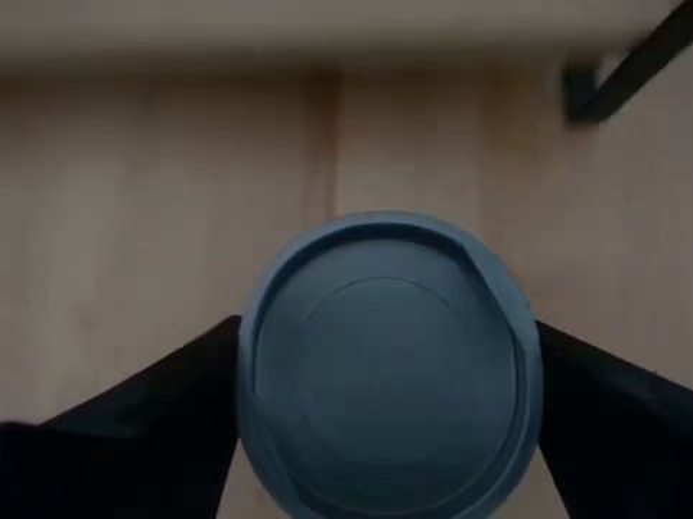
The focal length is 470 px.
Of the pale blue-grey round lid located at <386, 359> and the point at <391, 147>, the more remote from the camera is the point at <391, 147>.
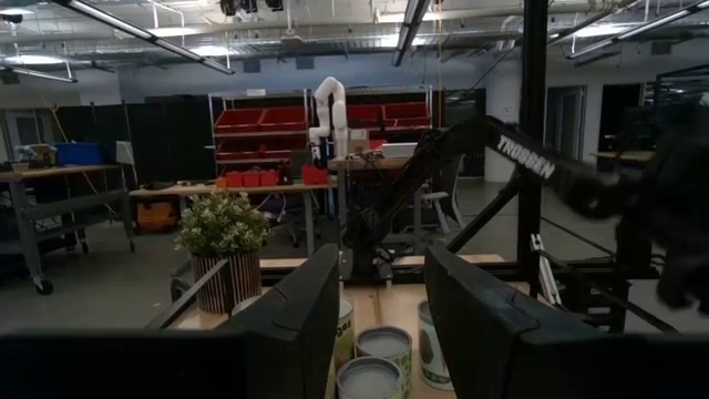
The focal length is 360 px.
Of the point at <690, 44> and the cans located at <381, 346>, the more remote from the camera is the point at <690, 44>.
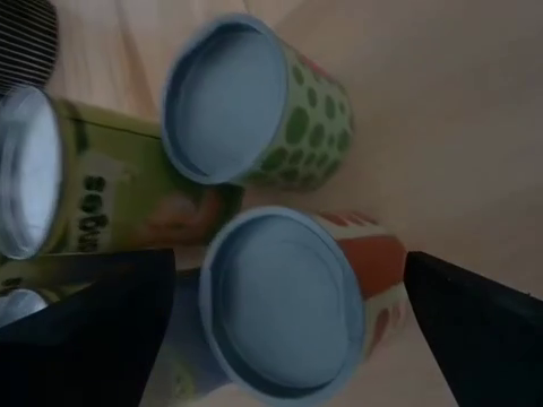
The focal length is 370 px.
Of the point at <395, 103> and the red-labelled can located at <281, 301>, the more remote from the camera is the point at <395, 103>.
